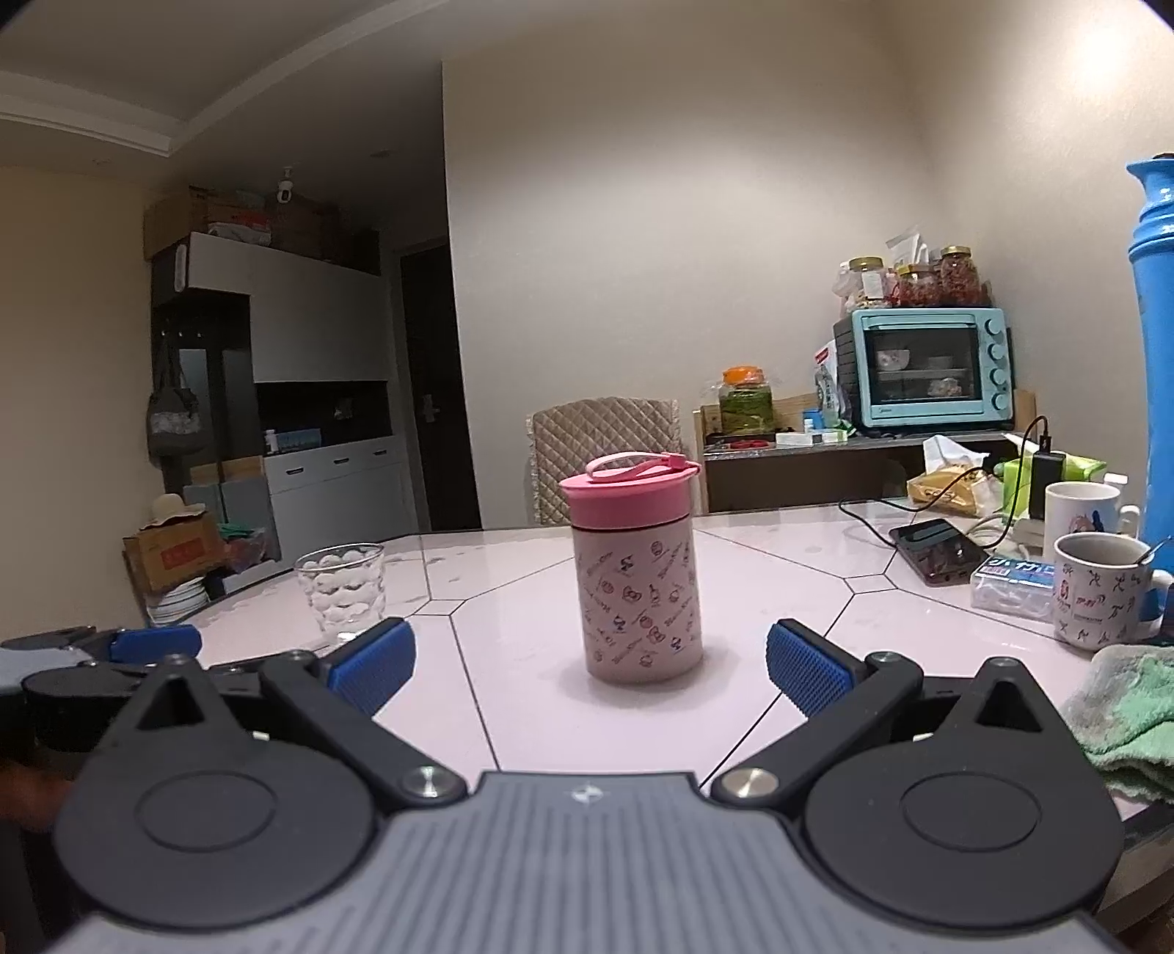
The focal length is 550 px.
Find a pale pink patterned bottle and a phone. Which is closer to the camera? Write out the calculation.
Pale pink patterned bottle: at (640, 601), depth ~ 34.2 cm
Phone: at (936, 550), depth ~ 47.1 cm
Comparison: 34.2 < 47.1
Closer to the camera: pale pink patterned bottle
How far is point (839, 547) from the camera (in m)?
0.579
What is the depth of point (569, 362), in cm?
160.8
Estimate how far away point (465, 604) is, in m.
0.561
